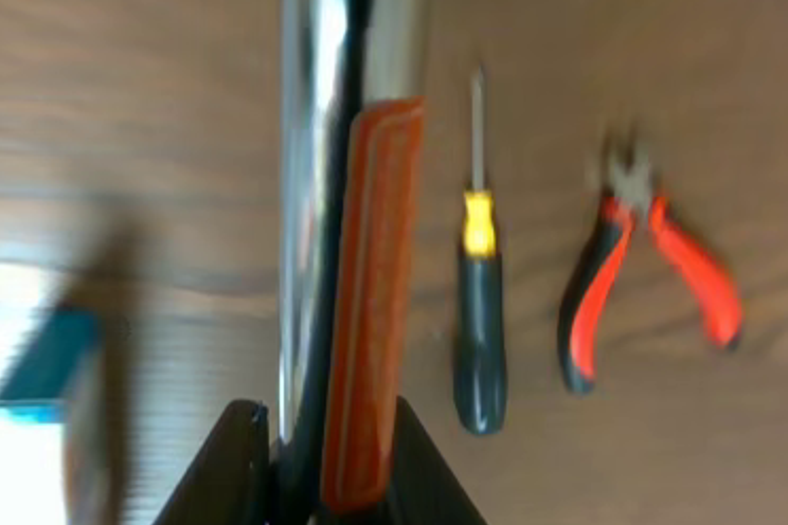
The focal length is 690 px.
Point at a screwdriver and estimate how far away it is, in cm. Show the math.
Position in the image: (481, 352)
Edge pixels: (479, 66), (479, 432)
Apparent size = 432 - 66 = 366 px
Actual size: about 14.6 cm
Depth = focal length * actual size / apparent size = 690 * 14.6 / 366 = 27.5 cm
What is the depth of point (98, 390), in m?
0.264
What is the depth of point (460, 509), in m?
0.063
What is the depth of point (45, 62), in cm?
25.1
